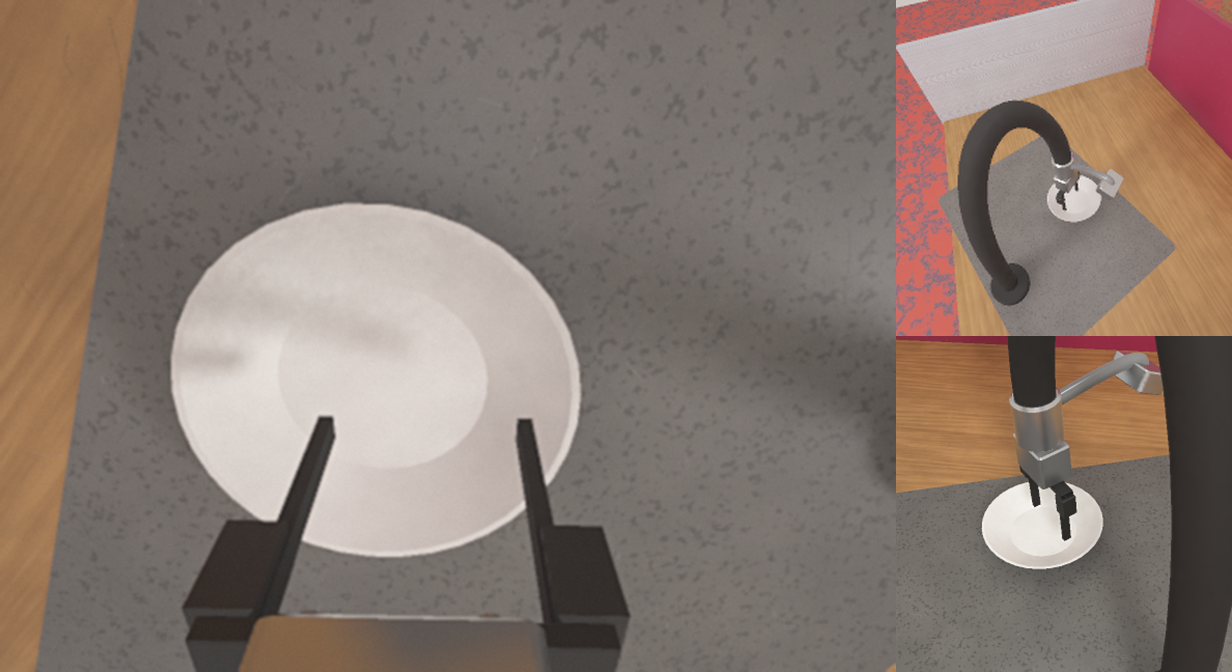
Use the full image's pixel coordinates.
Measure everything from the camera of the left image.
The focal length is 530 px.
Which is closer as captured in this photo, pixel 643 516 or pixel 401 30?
pixel 401 30

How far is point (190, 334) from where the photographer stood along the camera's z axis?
0.182 m

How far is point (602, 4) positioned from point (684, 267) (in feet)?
0.297

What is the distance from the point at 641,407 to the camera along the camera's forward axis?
0.710 ft

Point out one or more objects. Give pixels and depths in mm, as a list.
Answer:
- plate (388, 368): 205 mm

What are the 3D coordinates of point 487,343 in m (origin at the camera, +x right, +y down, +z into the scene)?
(0.015, 0.003, 0.198)

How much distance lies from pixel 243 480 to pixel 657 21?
8.52 inches

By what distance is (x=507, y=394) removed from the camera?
0.672ft

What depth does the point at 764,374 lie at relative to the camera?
21.0 cm

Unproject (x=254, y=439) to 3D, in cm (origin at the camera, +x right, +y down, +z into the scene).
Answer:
(-7.7, 4.2, 21.1)

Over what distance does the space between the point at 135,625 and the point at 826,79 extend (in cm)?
38.1

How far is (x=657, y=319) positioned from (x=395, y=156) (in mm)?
113

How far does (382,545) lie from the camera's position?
0.222 meters

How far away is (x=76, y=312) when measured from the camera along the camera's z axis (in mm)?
202

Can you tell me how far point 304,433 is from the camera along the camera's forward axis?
219 millimetres

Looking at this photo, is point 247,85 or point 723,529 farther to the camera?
point 723,529

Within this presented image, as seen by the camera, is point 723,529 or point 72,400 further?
point 723,529

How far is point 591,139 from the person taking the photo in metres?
0.173
